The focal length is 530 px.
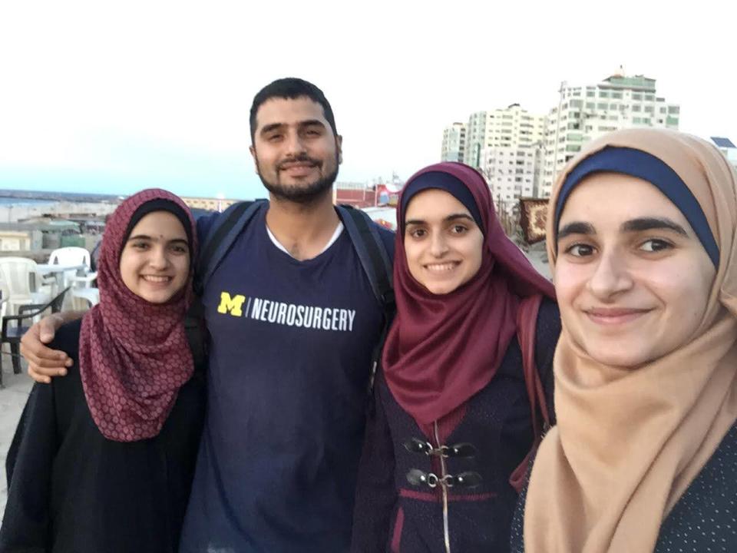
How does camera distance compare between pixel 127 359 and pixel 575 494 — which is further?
pixel 127 359

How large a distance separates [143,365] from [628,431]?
154 centimetres

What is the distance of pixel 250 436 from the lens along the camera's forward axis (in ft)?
6.02

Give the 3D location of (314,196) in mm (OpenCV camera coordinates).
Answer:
(-207, -307, 2020)

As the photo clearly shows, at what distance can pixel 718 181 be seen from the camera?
1.04 m

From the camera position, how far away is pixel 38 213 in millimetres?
31031

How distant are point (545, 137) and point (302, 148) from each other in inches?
2861

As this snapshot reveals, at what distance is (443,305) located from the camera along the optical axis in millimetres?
1645

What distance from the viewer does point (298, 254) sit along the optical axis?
79.6 inches

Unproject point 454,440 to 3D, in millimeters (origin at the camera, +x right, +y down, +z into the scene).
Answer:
(244, 463, 1493)

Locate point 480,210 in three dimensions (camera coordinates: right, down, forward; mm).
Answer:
(361, -211, 1695)

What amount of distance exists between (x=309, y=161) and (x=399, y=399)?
0.98 m

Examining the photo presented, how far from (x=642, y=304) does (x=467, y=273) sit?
65 cm

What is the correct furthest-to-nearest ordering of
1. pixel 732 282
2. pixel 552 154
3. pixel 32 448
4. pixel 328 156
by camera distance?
pixel 552 154
pixel 328 156
pixel 32 448
pixel 732 282

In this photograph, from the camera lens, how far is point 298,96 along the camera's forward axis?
2.07m

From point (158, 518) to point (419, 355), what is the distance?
1.08 m

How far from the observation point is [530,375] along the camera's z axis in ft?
4.87

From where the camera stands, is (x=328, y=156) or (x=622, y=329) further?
(x=328, y=156)

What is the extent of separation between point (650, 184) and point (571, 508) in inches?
26.7

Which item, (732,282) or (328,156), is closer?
(732,282)

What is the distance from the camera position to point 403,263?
70.0 inches

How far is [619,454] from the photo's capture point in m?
1.05

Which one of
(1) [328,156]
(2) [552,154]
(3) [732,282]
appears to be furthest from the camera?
(2) [552,154]
